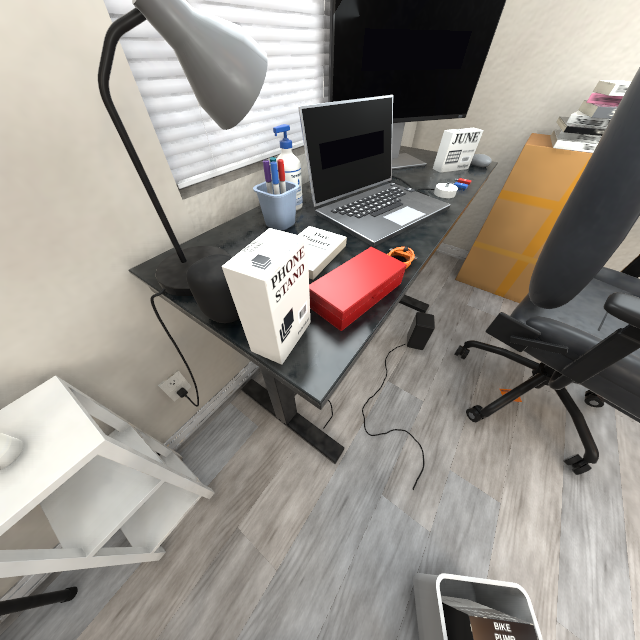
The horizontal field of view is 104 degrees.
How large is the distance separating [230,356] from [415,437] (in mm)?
852

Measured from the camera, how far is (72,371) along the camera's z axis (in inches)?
22.97

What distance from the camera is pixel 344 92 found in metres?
0.84

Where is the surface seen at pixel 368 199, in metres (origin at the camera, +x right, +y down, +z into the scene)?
(0.151, -0.376, 0.771)

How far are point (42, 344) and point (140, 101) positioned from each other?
0.53 m

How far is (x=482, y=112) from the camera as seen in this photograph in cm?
137.4

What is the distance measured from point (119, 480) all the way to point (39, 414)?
27.0cm

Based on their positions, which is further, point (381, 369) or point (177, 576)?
point (381, 369)

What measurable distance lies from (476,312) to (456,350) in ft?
1.32

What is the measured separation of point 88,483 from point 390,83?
4.915ft

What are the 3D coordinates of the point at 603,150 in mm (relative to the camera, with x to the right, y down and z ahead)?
(638, -382, 557)

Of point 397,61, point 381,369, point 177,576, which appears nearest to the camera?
point 177,576

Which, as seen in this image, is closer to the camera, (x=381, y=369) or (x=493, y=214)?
(x=381, y=369)

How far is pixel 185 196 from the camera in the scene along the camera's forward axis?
63.2cm

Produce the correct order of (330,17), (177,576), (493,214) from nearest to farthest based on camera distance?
(330,17)
(177,576)
(493,214)

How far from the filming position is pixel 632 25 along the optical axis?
98.6 centimetres

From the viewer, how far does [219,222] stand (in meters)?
0.73

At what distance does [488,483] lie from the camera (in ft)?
3.05

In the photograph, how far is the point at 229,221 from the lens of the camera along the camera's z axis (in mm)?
711

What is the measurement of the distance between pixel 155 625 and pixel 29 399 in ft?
2.45

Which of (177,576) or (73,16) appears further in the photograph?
(177,576)

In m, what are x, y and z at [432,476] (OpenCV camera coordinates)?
(0.430, 0.598, 0.945)

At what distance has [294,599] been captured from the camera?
73.3 centimetres
